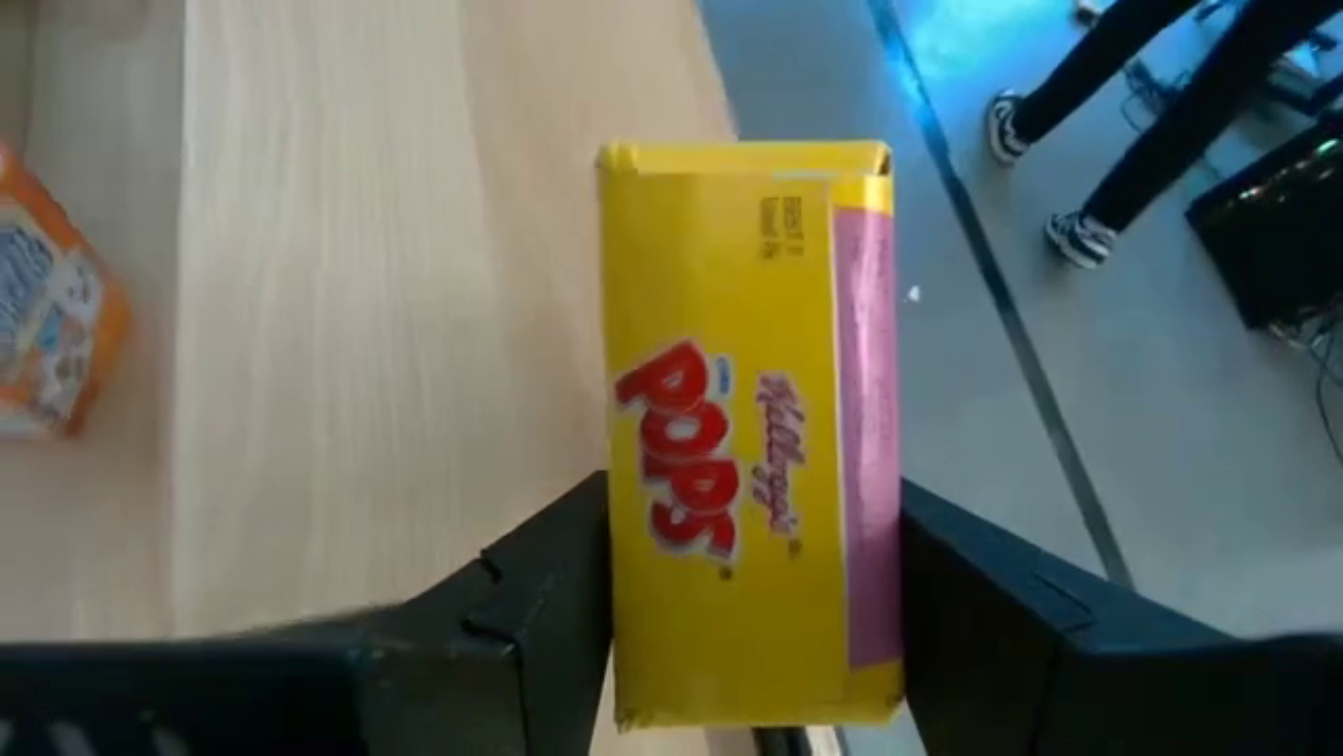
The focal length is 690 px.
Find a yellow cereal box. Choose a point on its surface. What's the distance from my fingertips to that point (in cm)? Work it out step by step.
Where the fingertips would meet: pixel (753, 496), depth ≈ 10.9 cm
Yellow cereal box: pixel (748, 227), depth ≈ 8.4 cm
Ahead = object depth - fingertip depth = 8.4 - 10.9 = -2.5 cm
Right of the fingertips ≈ -0.3 cm
Down from the fingertips ≈ -3.7 cm
Total distance = √(ahead² + right² + down²) = √((-2.5)² + (-0.3)² + (-3.7)²) = 4.5 cm
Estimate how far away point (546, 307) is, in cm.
22.7
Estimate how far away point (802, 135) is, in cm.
181.3
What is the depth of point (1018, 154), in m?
2.007
